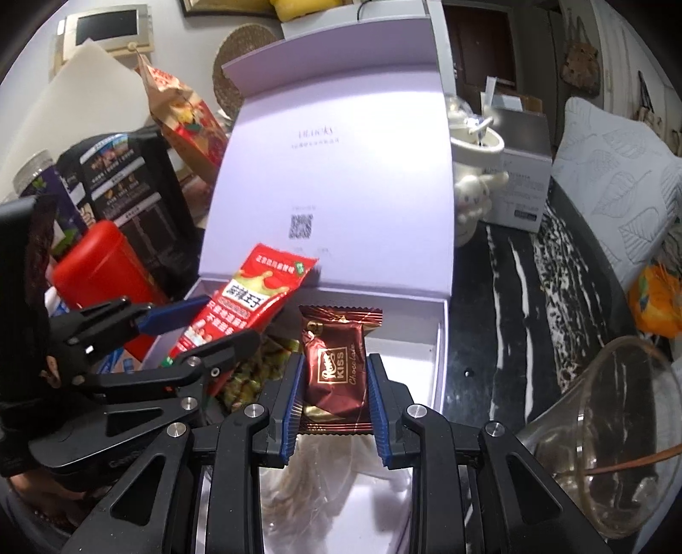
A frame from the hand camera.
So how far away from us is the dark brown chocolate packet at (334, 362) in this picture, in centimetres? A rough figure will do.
11 centimetres
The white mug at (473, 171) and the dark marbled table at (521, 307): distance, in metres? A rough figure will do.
0.13 metres
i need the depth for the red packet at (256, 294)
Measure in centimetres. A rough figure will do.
16 centimetres
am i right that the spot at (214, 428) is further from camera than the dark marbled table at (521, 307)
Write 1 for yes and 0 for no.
0
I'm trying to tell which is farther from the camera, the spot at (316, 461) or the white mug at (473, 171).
the white mug at (473, 171)
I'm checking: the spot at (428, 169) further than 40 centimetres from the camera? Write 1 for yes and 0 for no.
0
